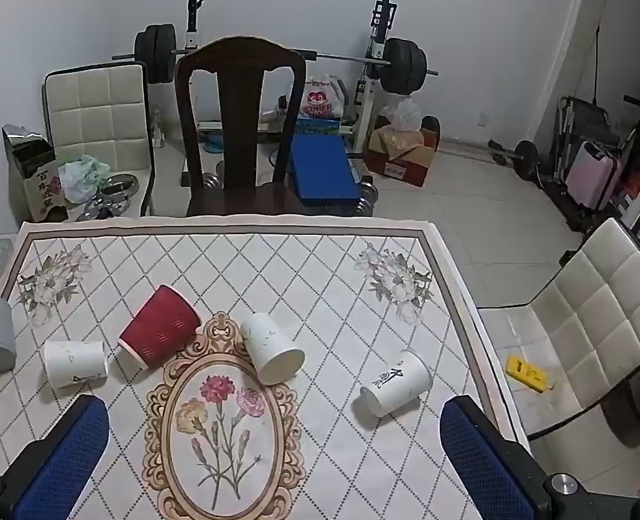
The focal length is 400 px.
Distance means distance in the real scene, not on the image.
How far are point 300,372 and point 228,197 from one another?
95.4 cm

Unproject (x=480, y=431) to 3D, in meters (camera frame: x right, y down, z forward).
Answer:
(0.044, 0.045, 0.093)

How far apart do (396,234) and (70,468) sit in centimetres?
80.5

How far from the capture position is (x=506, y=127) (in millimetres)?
2789

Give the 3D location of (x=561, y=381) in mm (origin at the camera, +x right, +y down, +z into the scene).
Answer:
(735, 344, 992)

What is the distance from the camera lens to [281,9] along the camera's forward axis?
1.900 meters

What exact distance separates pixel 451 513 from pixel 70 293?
71.4 centimetres

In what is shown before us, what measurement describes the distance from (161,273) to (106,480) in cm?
37.4

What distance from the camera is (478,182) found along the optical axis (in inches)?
101.90

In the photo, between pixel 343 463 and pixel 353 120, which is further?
pixel 353 120

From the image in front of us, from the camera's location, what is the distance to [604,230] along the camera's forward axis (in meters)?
0.928

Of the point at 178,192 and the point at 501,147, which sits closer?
the point at 178,192

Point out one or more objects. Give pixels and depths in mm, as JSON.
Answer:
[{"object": "white padded chair", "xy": [600, 316], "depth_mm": 925}]

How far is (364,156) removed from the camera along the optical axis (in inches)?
93.47

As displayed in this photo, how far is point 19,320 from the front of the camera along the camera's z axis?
537 mm

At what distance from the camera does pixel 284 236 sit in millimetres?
780

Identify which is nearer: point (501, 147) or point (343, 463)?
point (343, 463)

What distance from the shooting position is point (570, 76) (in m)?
2.391
